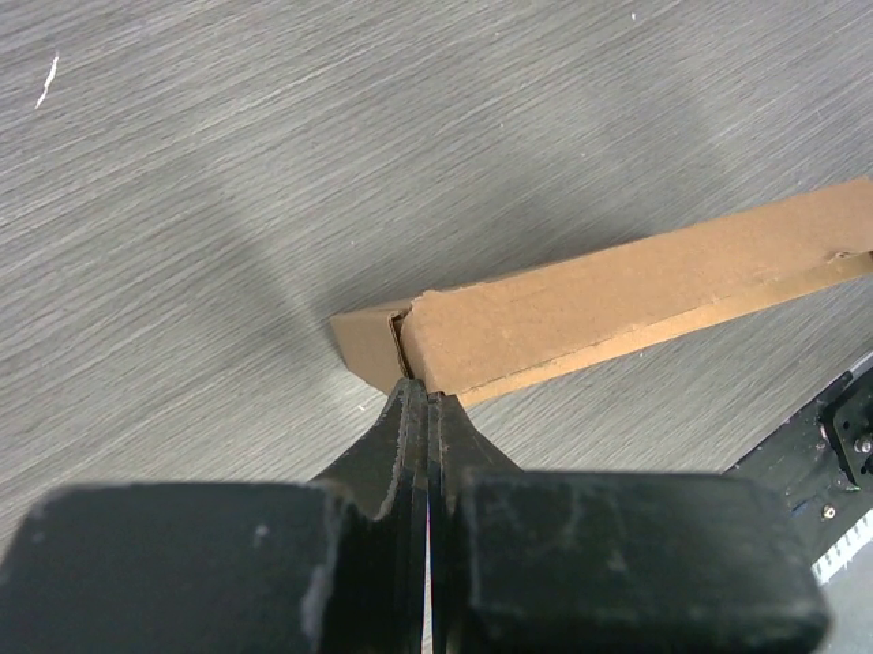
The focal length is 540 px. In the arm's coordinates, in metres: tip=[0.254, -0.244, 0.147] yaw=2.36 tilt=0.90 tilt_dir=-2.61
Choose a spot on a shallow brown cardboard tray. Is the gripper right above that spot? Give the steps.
Shallow brown cardboard tray: at (480, 341)
Where the gripper would land: (372, 371)
Offset right in the picture ≈ 0.013 m
Offset up in the picture ≈ 0.015 m
Picture right, in the arm's axes = (cos(yaw), sin(yaw)) = (cos(2.36), sin(2.36)) = (-0.710, 0.704)
Picture up, in the arm's axes = (-sin(yaw), cos(yaw)) = (-0.704, -0.710)
Move = offset right · picture right + offset up · picture up = 0.013 · (-0.710, 0.704) + 0.015 · (-0.704, -0.710) = (-0.020, -0.001) m
Target = tip + move = (0.254, -0.244) + (-0.020, -0.001) = (0.234, -0.245) m
Distance to move = √((-0.020)² + (-0.001)²) = 0.02002 m
Lined up (within 0.02 m)? 0.02002 ≥ 0.02, so no
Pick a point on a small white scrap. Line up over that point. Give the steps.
Small white scrap: at (52, 68)
Where the gripper would land: (372, 371)
Offset right in the picture ≈ -0.128 m
Offset up in the picture ≈ 0.129 m
Picture right, in the arm's axes = (cos(yaw), sin(yaw)) = (cos(2.36), sin(2.36)) = (-0.710, 0.704)
Picture up, in the arm's axes = (-sin(yaw), cos(yaw)) = (-0.704, -0.710)
Move = offset right · picture right + offset up · picture up = -0.128 · (-0.710, 0.704) + 0.129 · (-0.704, -0.710) = (0.000, -0.182) m
Target = tip + move = (0.254, -0.244) + (0.000, -0.182) = (0.254, -0.426) m
Distance to move = √(0.000² + (-0.182)²) = 0.182 m
Lined up to begin with (within 0.02 m)? 0.182 ≥ 0.02, so no
